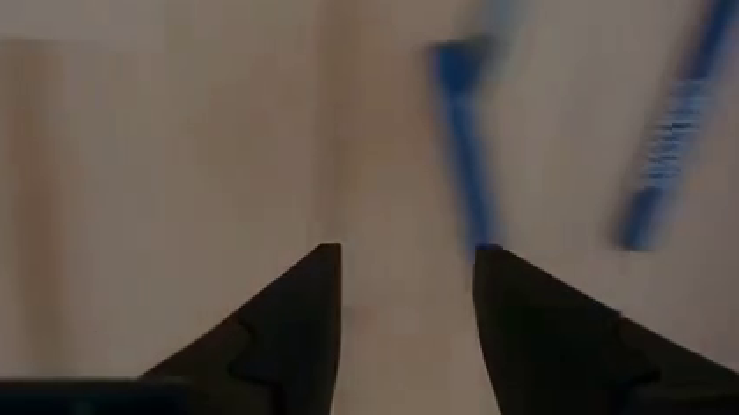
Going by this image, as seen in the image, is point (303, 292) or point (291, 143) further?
point (291, 143)

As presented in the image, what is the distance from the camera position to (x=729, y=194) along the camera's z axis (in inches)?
6.77

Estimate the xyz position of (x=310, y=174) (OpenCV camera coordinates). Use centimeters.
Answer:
(-1.6, -0.9, 15.6)

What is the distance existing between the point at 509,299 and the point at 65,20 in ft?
0.410

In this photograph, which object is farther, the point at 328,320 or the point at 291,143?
the point at 291,143

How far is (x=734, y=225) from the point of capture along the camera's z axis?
0.576 ft

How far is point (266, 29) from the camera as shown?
0.144 meters

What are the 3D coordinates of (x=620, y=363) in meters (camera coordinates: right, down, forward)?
(0.028, 0.017, 0.064)

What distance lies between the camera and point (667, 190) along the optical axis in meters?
0.169

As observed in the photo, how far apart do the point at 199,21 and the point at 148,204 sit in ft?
0.167

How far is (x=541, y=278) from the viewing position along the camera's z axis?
0.292ft

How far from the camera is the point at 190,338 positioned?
0.168 metres

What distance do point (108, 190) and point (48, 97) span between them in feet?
0.092

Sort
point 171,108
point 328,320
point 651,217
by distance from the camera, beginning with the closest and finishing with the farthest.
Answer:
point 328,320, point 171,108, point 651,217

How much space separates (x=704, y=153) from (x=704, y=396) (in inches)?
5.61

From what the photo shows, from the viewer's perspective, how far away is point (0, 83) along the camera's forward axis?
0.141 metres

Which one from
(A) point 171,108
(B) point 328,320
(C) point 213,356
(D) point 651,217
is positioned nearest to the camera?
(C) point 213,356

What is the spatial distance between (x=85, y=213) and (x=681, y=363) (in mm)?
144

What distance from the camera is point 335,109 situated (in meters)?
0.152

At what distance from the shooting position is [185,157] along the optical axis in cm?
15.1

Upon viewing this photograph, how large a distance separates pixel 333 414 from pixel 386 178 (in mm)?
77

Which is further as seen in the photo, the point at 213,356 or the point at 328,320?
the point at 328,320

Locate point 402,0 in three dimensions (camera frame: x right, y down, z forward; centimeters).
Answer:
(0.8, -5.4, 14.5)
